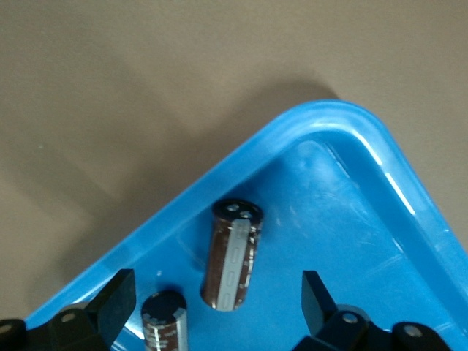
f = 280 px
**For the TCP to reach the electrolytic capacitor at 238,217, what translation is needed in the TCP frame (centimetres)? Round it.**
Right 1 centimeter / up 4 centimeters / back 1 centimeter.

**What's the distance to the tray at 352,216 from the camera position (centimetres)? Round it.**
18 centimeters.

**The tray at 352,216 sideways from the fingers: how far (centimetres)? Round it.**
Right 8 centimeters.

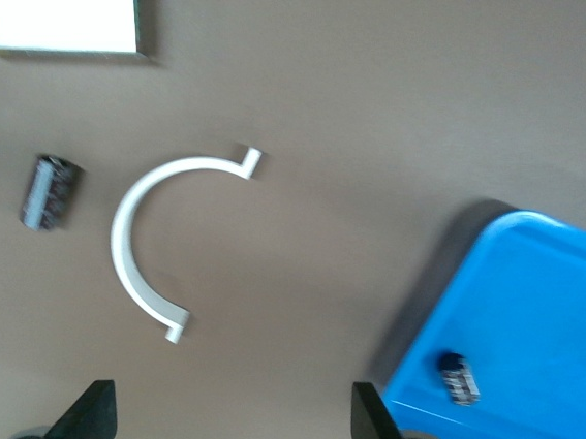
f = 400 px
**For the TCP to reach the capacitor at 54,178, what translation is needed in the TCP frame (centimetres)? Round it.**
Left 16 centimeters / up 11 centimeters / forward 18 centimeters.

